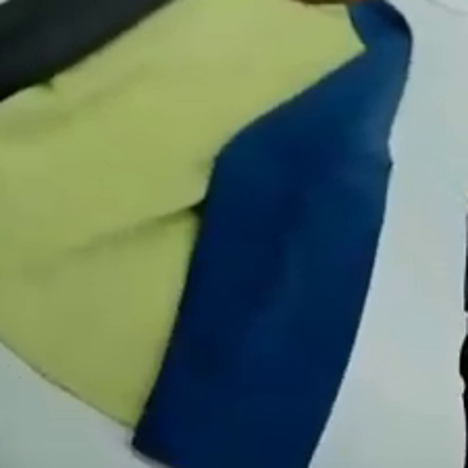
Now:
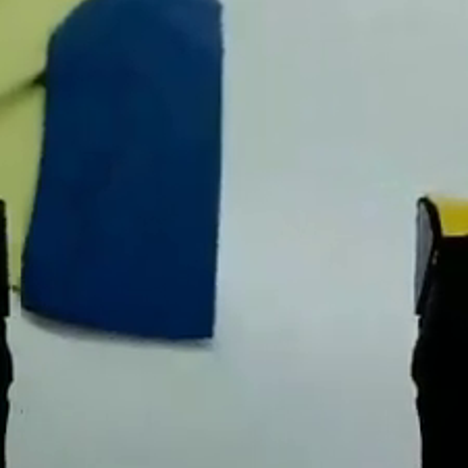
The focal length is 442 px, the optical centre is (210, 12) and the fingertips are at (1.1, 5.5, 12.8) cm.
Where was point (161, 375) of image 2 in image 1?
out of view
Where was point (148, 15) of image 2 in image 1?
[325, 166]
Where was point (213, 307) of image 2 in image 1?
[306, 466]
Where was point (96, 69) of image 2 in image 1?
[259, 215]
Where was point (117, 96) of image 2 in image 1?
[276, 258]
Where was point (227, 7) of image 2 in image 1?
[395, 163]
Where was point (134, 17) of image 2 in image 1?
[310, 164]
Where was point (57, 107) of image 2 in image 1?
[209, 247]
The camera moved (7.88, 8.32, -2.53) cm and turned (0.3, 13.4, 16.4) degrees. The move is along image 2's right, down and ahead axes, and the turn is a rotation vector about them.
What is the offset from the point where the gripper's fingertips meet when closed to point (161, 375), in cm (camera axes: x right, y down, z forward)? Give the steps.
Match in image 1: out of view, so can't triangulate
Estimated depth ≈ 13.4 cm
Right of the camera ≈ -2.0 cm
Down from the camera ≈ 14.8 cm
From the fingertips = (right, down, depth) − fingertips = (-2.0, 14.8, 13.4) − (1.1, 5.5, 12.8) = (-3.1, 9.3, 0.6) cm
Between the fingers? no
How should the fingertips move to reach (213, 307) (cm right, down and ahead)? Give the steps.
Match in image 1: (306, 466)
Lens distortion: too large to triangulate
Estimated depth ≈ 16.0 cm
Right of the camera ≈ 0.1 cm
Down from the camera ≈ 12.7 cm
From the fingertips = (right, down, depth) − fingertips = (0.1, 12.7, 16.0) − (1.1, 5.5, 12.8) = (-1.0, 7.2, 3.2) cm
Between the fingers? no
